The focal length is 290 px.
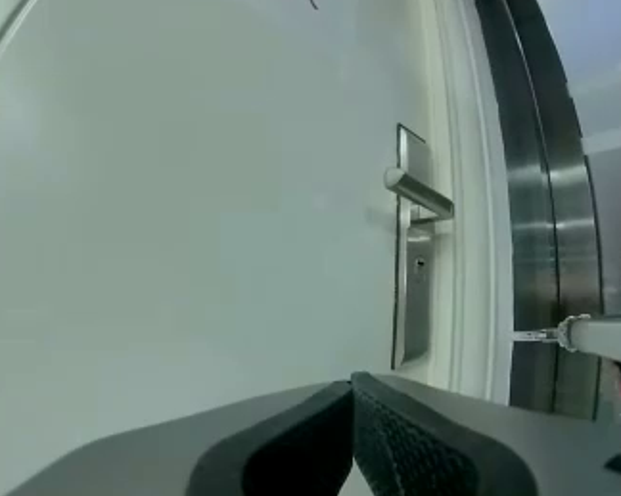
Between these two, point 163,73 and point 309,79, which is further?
point 309,79

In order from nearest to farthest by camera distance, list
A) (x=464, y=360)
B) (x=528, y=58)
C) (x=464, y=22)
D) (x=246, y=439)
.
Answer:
(x=246, y=439) < (x=464, y=360) < (x=464, y=22) < (x=528, y=58)

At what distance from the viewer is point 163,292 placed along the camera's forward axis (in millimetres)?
200

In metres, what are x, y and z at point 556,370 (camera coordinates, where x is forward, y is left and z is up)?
(0.513, -0.574, -0.300)

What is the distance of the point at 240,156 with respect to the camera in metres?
0.243

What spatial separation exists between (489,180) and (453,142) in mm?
98

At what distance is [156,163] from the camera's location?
0.202 m

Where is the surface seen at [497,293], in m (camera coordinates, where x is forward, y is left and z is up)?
(0.419, -0.309, -0.079)

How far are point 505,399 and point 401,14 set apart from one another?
2.589 feet

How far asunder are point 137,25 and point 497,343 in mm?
612

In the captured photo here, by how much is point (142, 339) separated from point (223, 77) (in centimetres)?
22.5

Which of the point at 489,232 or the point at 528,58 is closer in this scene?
the point at 489,232

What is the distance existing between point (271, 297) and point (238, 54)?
0.231 m

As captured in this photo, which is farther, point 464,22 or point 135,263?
point 464,22

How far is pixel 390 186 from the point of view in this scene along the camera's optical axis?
0.271 metres

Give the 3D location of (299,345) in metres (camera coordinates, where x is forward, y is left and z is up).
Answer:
(0.262, 0.011, -0.091)

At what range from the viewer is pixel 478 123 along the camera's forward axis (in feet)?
1.454

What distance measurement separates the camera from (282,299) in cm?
25.6

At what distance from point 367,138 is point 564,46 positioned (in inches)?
32.65

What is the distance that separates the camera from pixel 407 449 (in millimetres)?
72

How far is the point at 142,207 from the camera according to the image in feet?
0.642

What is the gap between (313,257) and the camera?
28.0cm

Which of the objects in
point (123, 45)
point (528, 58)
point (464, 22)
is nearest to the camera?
point (123, 45)
